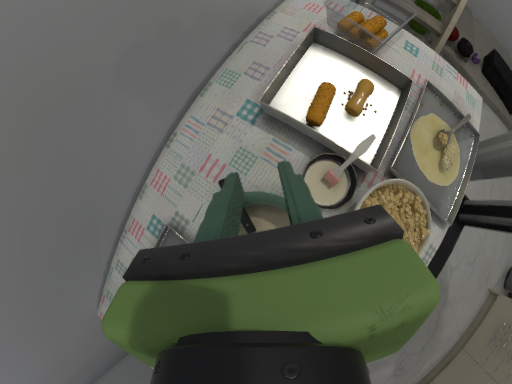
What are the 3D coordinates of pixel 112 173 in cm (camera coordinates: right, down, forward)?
(-26.0, -3.4, 30.2)

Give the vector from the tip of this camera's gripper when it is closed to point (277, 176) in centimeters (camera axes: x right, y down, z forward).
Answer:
(3.2, -1.4, 15.1)

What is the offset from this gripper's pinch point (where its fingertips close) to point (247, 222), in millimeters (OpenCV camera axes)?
(-15, 53, 84)

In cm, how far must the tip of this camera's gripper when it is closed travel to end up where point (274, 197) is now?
7.3

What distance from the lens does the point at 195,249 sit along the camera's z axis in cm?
7.6

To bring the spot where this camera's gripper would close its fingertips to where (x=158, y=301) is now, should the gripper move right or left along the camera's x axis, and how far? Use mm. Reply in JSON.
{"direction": "left", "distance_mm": 35}

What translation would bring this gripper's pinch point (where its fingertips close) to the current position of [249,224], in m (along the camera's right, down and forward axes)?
(-0.013, 0.056, 0.086)

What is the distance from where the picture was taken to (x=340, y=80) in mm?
318

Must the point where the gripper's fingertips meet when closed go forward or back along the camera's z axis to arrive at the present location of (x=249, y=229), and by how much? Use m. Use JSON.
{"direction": "forward", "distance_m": 0.091}

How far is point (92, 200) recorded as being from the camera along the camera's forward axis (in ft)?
0.930

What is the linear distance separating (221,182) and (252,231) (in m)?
0.086

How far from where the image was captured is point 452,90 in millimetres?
270

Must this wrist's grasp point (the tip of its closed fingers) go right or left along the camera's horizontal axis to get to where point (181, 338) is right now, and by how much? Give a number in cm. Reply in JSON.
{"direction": "left", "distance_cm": 2.3}

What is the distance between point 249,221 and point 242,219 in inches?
0.39

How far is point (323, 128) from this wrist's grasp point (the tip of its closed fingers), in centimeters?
20.2

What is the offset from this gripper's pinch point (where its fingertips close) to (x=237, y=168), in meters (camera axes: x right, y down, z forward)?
(-0.036, -0.029, 0.163)

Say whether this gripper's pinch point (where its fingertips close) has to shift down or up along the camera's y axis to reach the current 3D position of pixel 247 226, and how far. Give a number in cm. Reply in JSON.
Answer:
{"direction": "down", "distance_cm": 5.9}

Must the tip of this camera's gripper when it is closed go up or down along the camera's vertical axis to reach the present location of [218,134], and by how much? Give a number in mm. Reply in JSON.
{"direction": "up", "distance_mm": 93}

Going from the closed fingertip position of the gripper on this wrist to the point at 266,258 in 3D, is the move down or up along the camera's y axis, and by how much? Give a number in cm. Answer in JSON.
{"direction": "down", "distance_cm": 3.4}
